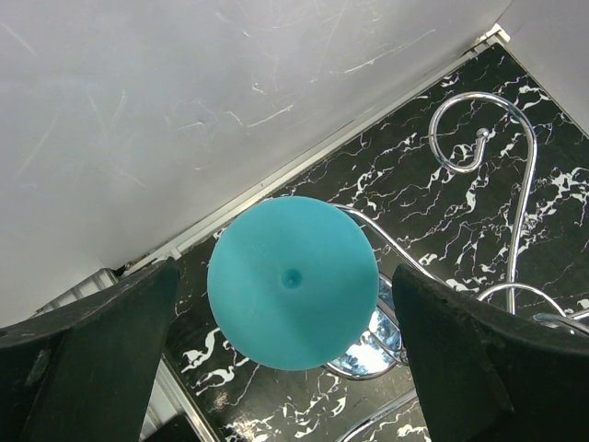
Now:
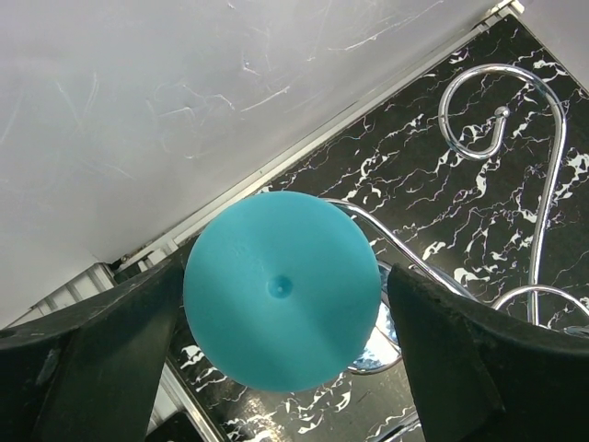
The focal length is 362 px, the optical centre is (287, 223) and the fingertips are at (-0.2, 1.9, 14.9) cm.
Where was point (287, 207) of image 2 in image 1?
[297, 209]
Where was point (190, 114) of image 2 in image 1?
[201, 128]
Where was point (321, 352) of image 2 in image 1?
[327, 335]
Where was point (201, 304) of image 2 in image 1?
[224, 293]
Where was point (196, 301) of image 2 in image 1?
[220, 291]
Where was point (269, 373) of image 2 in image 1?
[282, 354]
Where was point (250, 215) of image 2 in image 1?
[266, 216]
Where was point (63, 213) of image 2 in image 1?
[79, 218]
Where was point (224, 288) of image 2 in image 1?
[242, 279]
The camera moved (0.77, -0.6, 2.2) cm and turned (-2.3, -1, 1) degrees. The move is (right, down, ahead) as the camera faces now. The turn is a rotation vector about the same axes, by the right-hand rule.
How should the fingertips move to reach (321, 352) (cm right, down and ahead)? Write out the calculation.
In image 1: (327, 335)
Lens distortion: small
With the camera's turn undone = (327, 335) rotated by (2.3, 1, -1) degrees = (335, 319)
Shift in y = 319 - 352 = -33 px
Pixels from centre = 319 - 223 = 96 px
Depth = (focal length * move down - pixels from centre * move ahead) / shift = (362 * (-0.6) - 96 * 2.2) / (-33) = (-217.2 - 211.2) / (-33) = -428.4 / (-33) = 13.0 cm
Right of the camera = (x - centre x) * depth / focal length = (321 - 287) * 13.0 / 362 = 1.2 cm
Down from the camera = (y - centre y) * depth / focal length = (352 - 223) * 13.0 / 362 = 4.6 cm
From the fingertips = (right, down, depth) - fingertips = (1.2, 4.6, 13.0) - (-0.2, 1.9, 14.9) = (1.4, 2.7, -1.9) cm
Between the fingers? maybe
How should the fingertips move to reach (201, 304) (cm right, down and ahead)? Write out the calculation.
In image 1: (224, 293)
Lens distortion: small
With the camera's turn undone = (224, 293) rotated by (2.3, 1, -1) degrees = (232, 279)
Shift in x = 232 - 201 = 31 px
Pixels from centre = 232 - 287 = -55 px
Depth = (focal length * move right - pixels from centre * move ahead) / shift = (362 * 0.77 - (-55) * 2.2) / 31 = (278.74 - (-121)) / 31 = 399.74 / 31 = 12.9 cm
Right of the camera = (x - centre x) * depth / focal length = (201 - 287) * 12.9 / 362 = -3.1 cm
Down from the camera = (y - centre y) * depth / focal length = (304 - 223) * 12.9 / 362 = 2.9 cm
From the fingertips = (right, down, depth) - fingertips = (-3.1, 2.9, 12.9) - (-0.2, 1.9, 14.9) = (-2.9, 1.0, -2.0) cm
Between the fingers? maybe
